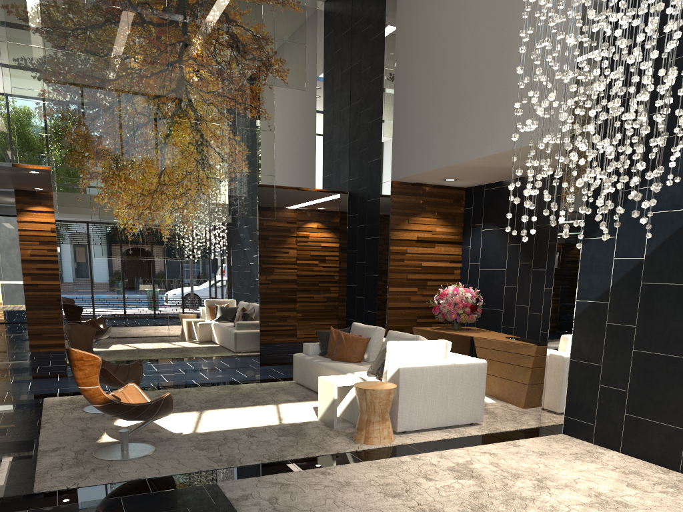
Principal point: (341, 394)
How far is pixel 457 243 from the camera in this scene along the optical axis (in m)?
8.83

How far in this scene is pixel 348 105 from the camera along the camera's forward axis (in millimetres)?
9070

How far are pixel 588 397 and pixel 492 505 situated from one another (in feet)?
6.82

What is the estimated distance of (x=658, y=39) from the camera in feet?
14.7

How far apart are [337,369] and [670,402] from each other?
3.40 metres

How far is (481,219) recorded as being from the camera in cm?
842

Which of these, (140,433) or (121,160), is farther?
(121,160)

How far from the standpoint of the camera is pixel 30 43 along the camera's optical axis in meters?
6.41

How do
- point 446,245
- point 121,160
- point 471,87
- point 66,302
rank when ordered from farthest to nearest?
point 446,245, point 66,302, point 121,160, point 471,87

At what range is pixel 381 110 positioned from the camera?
8236 millimetres

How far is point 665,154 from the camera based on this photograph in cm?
449

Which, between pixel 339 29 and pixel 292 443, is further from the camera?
pixel 339 29

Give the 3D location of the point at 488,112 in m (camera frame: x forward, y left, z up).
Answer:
(6.26, -1.60, 3.07)

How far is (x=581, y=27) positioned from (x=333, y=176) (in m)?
4.68

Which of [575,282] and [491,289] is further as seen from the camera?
[491,289]

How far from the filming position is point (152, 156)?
716 centimetres

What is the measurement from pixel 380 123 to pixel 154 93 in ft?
10.3

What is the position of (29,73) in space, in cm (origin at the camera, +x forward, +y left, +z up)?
(645, 351, 360)

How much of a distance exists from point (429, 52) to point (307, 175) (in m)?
2.62

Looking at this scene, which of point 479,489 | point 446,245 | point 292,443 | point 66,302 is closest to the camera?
point 479,489

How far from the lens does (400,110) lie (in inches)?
307

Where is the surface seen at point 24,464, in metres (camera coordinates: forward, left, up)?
(4.52, 2.49, -0.55)

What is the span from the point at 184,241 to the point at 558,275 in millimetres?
4677
